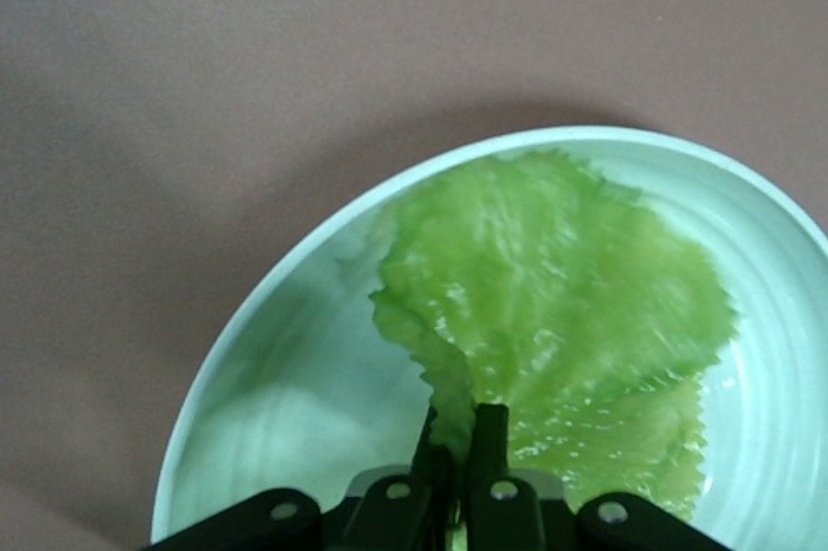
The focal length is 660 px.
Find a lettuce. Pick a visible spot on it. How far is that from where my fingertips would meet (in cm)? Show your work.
Where the fingertips would meet: pixel (466, 466), depth ≈ 16.4 cm
Lettuce: pixel (553, 314), depth ≈ 16.0 cm
Ahead = object depth − fingertip depth = 16.0 − 16.4 = -0.4 cm
Right of the fingertips ≈ 2.2 cm
Down from the fingertips ≈ -3.9 cm
Straight-line distance = √(ahead² + right² + down²) = √((-0.4)² + 2.2² + (-3.9)²) = 4.5 cm
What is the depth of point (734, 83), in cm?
19.1
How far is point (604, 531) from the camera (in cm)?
10.5
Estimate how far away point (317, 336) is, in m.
0.160
